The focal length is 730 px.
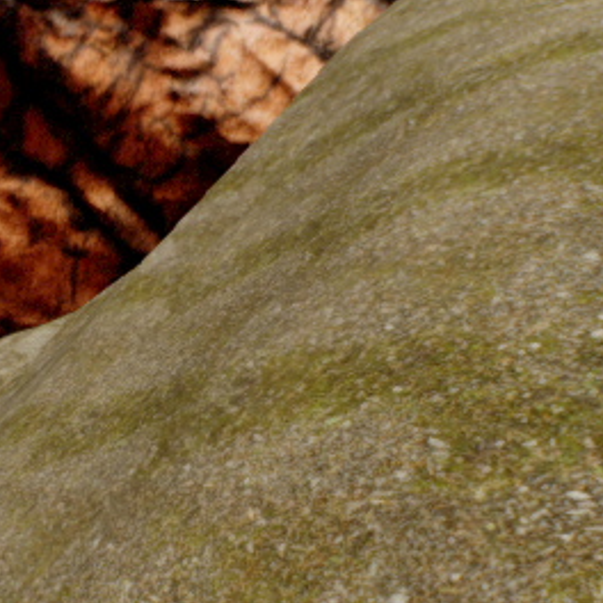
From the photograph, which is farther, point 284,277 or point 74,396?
point 74,396

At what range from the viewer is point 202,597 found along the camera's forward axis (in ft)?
14.0

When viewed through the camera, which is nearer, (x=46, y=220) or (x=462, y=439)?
(x=462, y=439)

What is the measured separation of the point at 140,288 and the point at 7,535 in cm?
596

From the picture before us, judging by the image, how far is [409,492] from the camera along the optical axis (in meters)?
4.25

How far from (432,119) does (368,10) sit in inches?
427

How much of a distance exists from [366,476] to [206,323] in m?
4.85

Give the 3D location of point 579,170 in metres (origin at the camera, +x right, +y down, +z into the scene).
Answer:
(2.24, -1.08, 7.08)

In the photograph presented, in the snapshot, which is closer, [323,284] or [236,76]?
[323,284]

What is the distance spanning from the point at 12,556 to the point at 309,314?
145 inches

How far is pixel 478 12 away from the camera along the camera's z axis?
46.2 feet

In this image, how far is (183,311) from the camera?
10.3m

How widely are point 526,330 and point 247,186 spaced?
902 centimetres

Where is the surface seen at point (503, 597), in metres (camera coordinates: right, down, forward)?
(0.84, 1.29, 3.35)

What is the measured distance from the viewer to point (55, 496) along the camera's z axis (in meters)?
7.16

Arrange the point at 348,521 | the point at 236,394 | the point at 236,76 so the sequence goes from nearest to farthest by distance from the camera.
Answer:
the point at 348,521
the point at 236,394
the point at 236,76

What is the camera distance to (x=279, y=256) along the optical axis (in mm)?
9515

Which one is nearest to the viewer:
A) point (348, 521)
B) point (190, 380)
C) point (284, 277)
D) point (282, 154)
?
point (348, 521)

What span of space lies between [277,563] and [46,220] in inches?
690

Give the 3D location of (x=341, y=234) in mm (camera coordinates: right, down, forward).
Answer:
(364, -729, 8656)

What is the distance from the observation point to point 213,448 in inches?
231

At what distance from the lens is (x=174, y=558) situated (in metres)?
4.77

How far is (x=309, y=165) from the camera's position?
40.6 feet
